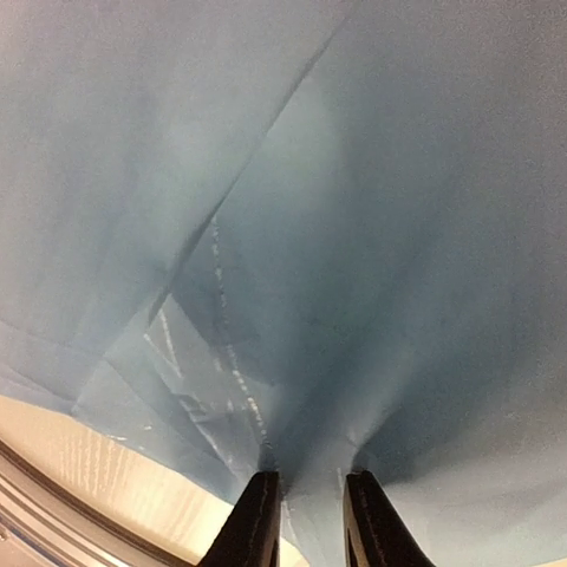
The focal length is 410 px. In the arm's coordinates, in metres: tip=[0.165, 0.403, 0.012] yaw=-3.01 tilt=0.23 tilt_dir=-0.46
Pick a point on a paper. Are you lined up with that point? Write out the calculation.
Paper: at (414, 213)
Going straight down, the gripper lands at: (324, 467)
Offset right in the image ≈ 0.017 m
Offset up in the image ≈ 0.065 m
Image right, in the arm's axes = (cos(yaw), sin(yaw)) = (cos(-3.01), sin(-3.01)) = (-0.991, -0.131)
Image up, in the arm's axes = (-sin(yaw), cos(yaw)) = (0.131, -0.991)
Move = offset right · image right + offset up · image up = 0.017 · (-0.991, -0.131) + 0.065 · (0.131, -0.991) = (-0.008, -0.067) m
Goal = tip + move = (0.165, 0.403) + (-0.008, -0.067) = (0.157, 0.336) m
Length of the move = √((-0.008)² + (-0.067)²) = 0.067 m
Lined up (within 0.02 m)? 0.067 ≥ 0.02, so no
